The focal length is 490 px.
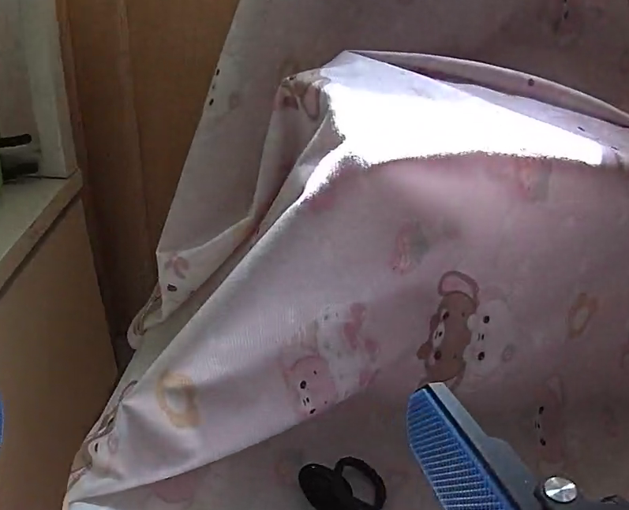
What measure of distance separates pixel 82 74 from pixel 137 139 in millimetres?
130

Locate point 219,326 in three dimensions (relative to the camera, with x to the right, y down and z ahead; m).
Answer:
(-0.048, 0.037, 0.242)

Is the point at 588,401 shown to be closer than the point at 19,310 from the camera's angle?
Yes

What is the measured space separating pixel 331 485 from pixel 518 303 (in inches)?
6.24

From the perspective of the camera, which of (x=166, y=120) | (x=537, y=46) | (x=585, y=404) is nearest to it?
(x=585, y=404)

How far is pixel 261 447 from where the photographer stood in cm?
29.4

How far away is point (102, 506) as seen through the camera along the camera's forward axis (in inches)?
9.44

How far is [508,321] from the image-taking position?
0.295 m

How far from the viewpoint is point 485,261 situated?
0.274m

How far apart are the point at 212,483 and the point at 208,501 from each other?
1.3cm

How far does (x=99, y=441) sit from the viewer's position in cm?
25.6

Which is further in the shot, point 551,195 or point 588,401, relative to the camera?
point 588,401

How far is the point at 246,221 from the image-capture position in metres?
0.301

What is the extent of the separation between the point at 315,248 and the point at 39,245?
14.42 inches

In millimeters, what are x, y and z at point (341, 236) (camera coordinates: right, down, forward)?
(13, -9, 236)

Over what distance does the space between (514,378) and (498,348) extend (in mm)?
34

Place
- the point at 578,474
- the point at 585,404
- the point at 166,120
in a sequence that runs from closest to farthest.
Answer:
1. the point at 578,474
2. the point at 585,404
3. the point at 166,120

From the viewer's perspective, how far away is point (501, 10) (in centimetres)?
36.7

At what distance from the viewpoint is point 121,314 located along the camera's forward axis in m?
0.875

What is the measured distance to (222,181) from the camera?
1.148 feet

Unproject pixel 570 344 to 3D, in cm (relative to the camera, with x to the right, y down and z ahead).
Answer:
(18.2, 6.1, 30.1)

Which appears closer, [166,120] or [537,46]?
[537,46]

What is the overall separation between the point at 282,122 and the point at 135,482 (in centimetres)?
23.3
